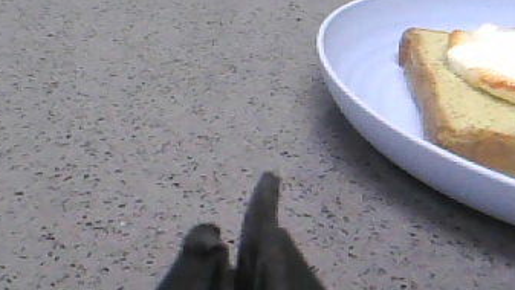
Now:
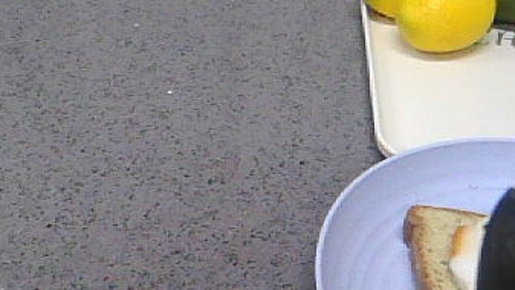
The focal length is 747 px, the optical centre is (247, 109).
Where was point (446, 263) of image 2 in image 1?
[443, 57]
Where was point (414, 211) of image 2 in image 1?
[411, 31]
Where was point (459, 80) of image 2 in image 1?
out of view
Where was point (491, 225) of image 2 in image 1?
on the gripper
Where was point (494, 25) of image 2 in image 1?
out of view
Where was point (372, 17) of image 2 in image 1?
out of view
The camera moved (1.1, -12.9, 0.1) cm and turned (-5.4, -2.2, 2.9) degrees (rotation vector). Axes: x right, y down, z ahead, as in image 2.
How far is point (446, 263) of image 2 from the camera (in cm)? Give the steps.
Match in image 1: (443, 57)
Lens distortion: small
With the camera's turn undone = (443, 57) rotated by (5.4, 2.2, -2.9) degrees = (472, -26)
Disparity in y = -26 − 263 = -289 px
Pixels from centre = -26 − 109 = -135 px
Depth = (focal length × move down − pixels from centre × move ahead) / disparity = (747 × (-12.9) − (-135) × 0.1) / (-289) = (-9636.3 − (-13.5)) / (-289) = -9622.8 / (-289) = 33.3 cm
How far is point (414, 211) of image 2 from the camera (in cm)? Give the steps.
Match in image 1: (411, 31)
Lens distortion: small
With the camera's turn undone = (411, 31) rotated by (5.4, 2.2, -2.9) degrees = (438, -51)
Disparity in y = -51 − 211 = -262 px
Pixels from centre = -51 − 109 = -160 px
Depth = (focal length × move down − pixels from centre × move ahead) / disparity = (747 × (-12.9) − (-160) × 0.1) / (-262) = (-9636.3 − (-16)) / (-262) = -9620.3 / (-262) = 36.7 cm
